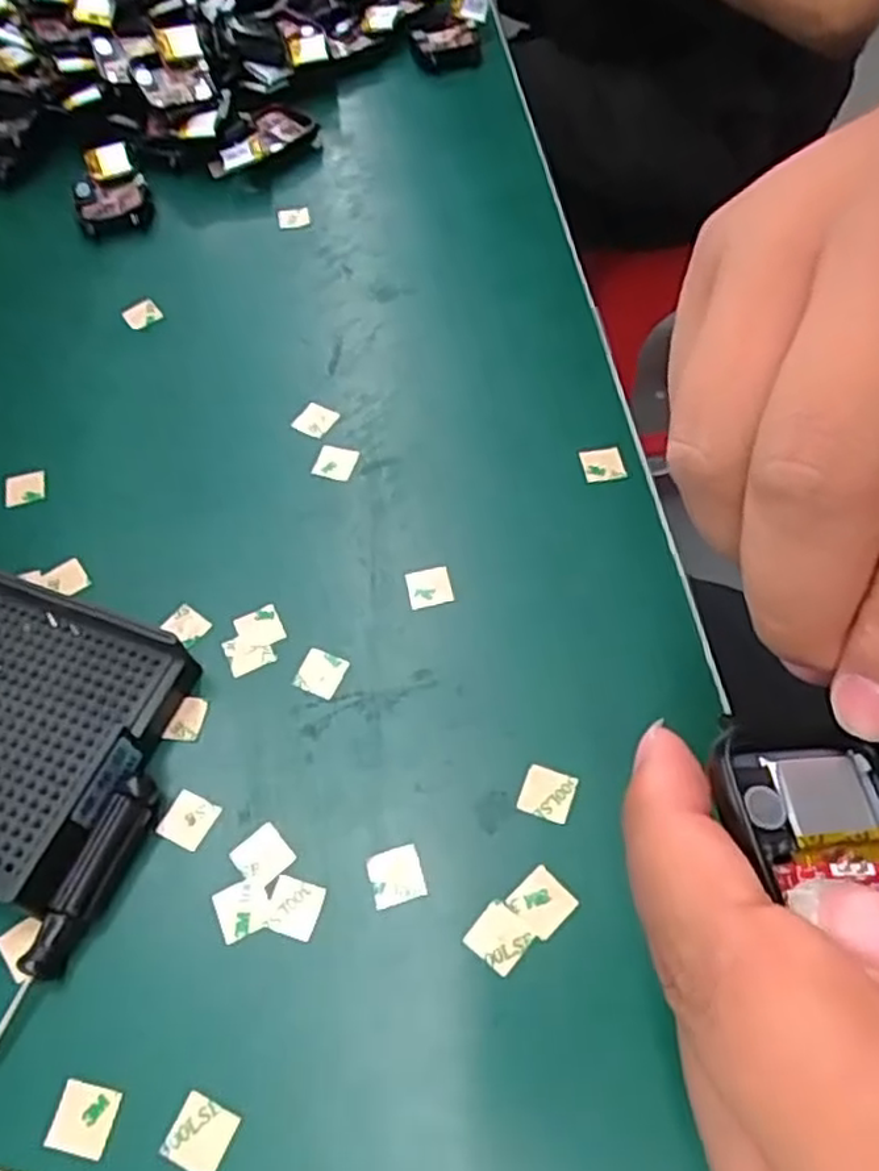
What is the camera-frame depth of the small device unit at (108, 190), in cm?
42.7
